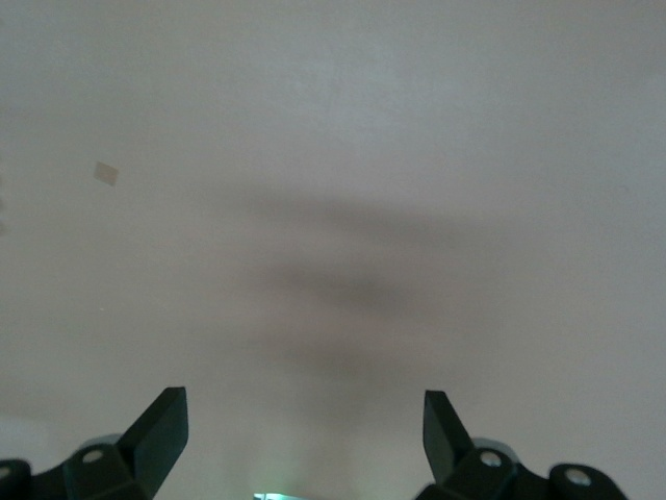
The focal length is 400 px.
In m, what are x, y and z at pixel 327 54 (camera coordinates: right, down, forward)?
(-0.010, -0.230, 0.469)

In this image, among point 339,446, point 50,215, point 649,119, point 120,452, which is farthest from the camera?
point 339,446

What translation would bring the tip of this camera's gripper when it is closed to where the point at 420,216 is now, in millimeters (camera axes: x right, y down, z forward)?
(120, -105, 351)

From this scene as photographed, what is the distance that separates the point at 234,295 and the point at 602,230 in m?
0.489

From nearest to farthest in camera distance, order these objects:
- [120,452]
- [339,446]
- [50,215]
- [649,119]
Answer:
[120,452]
[649,119]
[50,215]
[339,446]

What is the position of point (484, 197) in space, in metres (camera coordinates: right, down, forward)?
(0.187, -0.068, 0.506)

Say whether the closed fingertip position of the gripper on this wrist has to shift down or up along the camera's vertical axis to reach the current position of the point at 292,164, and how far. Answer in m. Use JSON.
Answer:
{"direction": "up", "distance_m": 0.169}

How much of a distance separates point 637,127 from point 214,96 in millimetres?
508

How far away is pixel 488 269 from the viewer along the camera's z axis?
20.86 inches

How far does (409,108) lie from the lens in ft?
1.579

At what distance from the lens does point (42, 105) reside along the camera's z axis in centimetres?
49.8

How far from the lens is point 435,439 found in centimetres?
13.1

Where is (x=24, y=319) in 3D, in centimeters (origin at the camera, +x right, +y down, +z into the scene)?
(-45.2, 9.8, 57.9)

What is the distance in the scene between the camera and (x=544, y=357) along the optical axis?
560mm

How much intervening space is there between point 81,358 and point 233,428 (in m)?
0.248

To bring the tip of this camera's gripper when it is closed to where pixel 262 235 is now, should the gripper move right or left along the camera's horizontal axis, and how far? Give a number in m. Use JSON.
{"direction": "left", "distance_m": 0.085}

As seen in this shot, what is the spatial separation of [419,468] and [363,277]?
323 mm

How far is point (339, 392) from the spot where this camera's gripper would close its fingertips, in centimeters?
44.9

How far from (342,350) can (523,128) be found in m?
0.371

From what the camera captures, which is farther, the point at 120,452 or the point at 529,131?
the point at 529,131

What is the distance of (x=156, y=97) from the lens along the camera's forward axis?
490mm

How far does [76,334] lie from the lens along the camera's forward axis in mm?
582

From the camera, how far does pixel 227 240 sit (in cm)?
53.4

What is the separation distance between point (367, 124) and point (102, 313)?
451 mm

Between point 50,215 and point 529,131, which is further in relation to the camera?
point 50,215

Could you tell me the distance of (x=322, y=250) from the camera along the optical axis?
53.3cm
